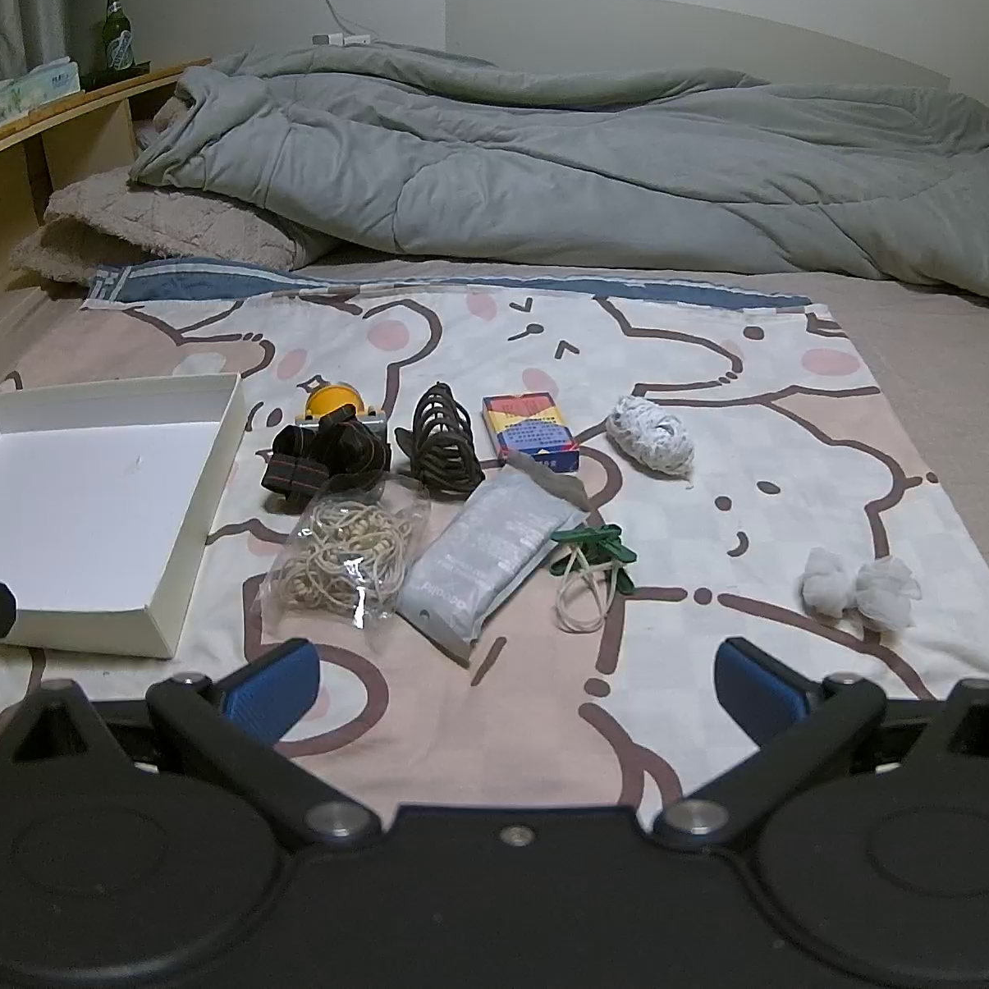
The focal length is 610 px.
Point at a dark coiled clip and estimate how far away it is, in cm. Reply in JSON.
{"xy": [444, 434], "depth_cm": 40.9}
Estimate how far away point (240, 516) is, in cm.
42.8
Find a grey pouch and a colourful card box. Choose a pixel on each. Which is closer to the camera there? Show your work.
Grey pouch: at (488, 558), depth: about 39.3 cm
Colourful card box: at (528, 432), depth: about 48.1 cm
Comparison: 39.3 < 48.1
Closer: grey pouch
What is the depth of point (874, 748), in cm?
7.8
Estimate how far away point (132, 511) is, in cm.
41.6
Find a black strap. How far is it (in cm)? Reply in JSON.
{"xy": [328, 434], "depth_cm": 42.7}
